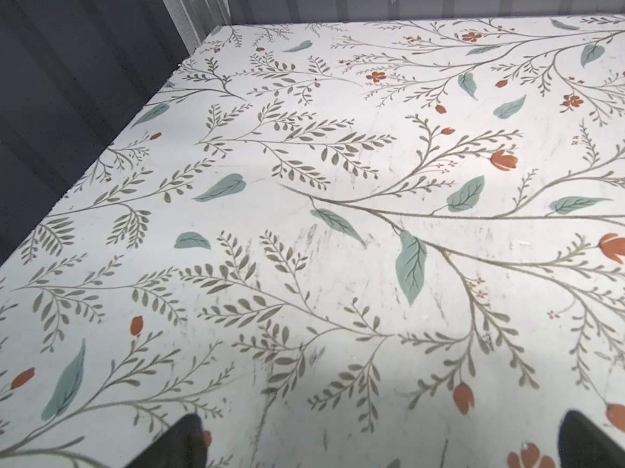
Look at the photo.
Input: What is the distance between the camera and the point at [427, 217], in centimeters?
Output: approximately 18.7 centimeters
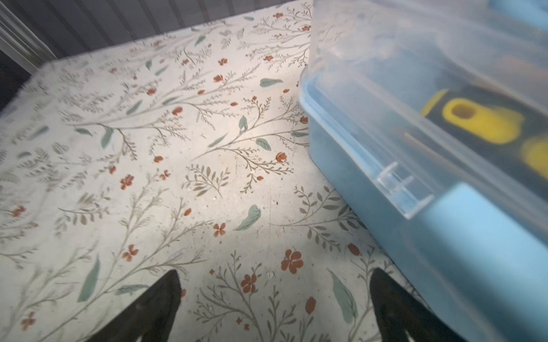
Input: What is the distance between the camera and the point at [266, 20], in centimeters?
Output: approximately 35.2 centimeters
